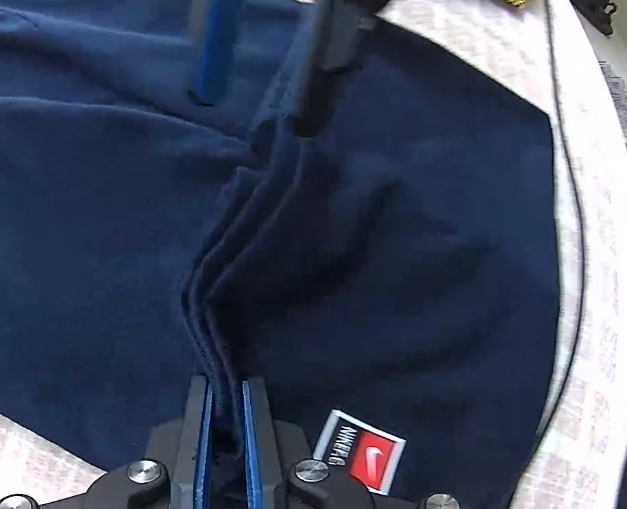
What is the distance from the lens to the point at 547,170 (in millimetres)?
264

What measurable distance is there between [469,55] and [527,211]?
147 mm

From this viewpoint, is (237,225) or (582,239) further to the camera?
(582,239)

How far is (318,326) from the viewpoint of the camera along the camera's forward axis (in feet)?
0.545

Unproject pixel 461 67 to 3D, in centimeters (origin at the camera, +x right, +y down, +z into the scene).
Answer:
(10.8, -12.9, 26.1)

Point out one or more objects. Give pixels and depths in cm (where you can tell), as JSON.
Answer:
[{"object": "black cable", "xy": [566, 150]}, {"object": "navy blue garment", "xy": [16, 170], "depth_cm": 13.9}]

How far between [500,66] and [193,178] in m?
0.293

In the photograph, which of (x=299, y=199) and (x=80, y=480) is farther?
(x=299, y=199)

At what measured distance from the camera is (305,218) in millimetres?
174

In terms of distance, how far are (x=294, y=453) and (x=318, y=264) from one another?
9.3 centimetres

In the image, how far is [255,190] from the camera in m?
0.172

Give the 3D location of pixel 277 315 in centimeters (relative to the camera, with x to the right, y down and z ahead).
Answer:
(-1.4, 2.4, 16.3)

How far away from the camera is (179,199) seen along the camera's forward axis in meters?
0.163

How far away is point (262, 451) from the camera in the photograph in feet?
0.279

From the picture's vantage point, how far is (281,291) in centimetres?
16.4

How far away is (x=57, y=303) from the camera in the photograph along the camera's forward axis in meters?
0.131

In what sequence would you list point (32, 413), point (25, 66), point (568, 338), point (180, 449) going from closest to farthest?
point (180, 449), point (32, 413), point (25, 66), point (568, 338)

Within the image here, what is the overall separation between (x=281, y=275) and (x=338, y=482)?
0.099 meters
